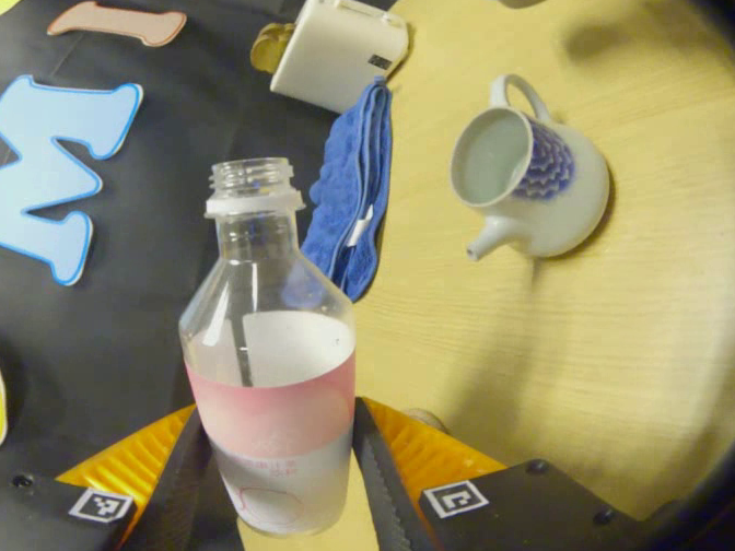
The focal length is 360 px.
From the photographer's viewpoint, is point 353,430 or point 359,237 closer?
point 353,430

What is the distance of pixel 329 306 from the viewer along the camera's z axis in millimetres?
99

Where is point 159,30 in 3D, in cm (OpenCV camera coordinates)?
(-36.2, -55.3, 42.9)

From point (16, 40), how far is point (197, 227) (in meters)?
0.683

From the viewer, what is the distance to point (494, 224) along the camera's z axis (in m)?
0.165

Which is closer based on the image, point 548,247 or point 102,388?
point 548,247

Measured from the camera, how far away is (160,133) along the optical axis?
1.466 ft

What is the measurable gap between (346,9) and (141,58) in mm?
392

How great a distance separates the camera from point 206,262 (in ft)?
1.579

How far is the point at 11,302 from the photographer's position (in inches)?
12.85

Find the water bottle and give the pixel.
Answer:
(269, 349)

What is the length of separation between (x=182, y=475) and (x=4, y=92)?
778 mm

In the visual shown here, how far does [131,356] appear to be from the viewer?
1.388 feet

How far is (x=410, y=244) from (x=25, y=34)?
2.986ft

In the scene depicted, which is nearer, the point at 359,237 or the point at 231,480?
the point at 231,480

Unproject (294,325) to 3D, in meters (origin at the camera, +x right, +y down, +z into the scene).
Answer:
(-0.019, 0.015, 0.092)

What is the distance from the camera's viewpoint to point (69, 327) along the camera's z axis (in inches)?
14.86

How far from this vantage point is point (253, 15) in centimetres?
51.7
